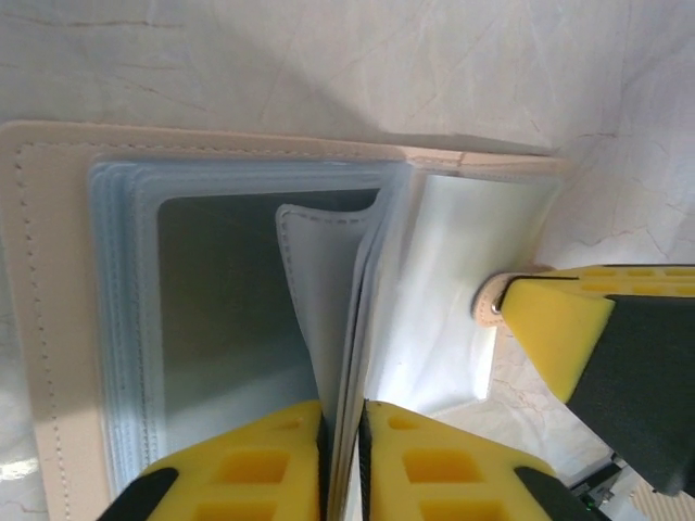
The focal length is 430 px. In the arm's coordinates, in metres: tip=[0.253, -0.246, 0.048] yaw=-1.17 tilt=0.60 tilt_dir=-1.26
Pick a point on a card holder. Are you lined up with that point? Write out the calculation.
Card holder: pixel (49, 271)
Going straight down, the gripper lands at: (279, 348)
Gap right in the picture ≈ -0.043 m
Gap up in the picture ≈ 0.037 m
Picture right, in the arm's axes = (cos(yaw), sin(yaw)) = (cos(-1.17), sin(-1.17)) = (0.390, -0.921)
Picture up, in the arm's axes = (-sin(yaw), cos(yaw)) = (0.921, 0.390)
Move = gap right × picture right + gap up × picture up = -0.043 × (0.390, -0.921) + 0.037 × (0.921, 0.390) = (0.017, 0.054) m
New position = tip + move = (0.253, -0.246) + (0.017, 0.054) = (0.270, -0.192) m
Distance to move = √(0.017² + 0.054²) = 0.057 m
Lined up (within 0.02 m)? 0.057 ≥ 0.02, so no
